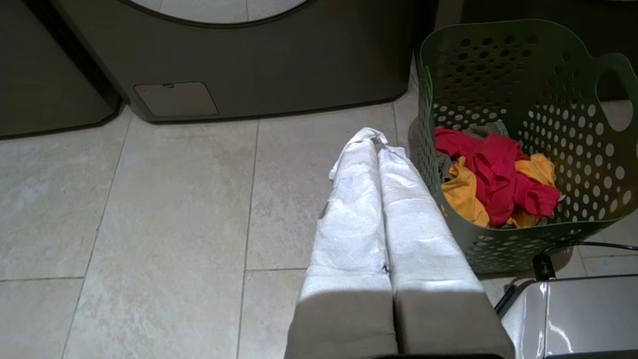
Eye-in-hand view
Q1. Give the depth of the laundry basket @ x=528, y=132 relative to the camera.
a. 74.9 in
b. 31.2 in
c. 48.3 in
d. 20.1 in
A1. b

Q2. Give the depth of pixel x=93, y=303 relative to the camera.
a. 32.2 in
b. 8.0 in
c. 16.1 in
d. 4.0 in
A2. a

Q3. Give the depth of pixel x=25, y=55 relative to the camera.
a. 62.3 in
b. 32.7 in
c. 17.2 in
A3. b

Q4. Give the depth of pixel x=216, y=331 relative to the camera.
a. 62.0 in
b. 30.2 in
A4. b

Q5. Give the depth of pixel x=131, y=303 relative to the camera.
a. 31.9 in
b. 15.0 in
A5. a

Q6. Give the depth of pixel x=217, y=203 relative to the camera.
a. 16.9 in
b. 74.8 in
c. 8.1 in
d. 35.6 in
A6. d

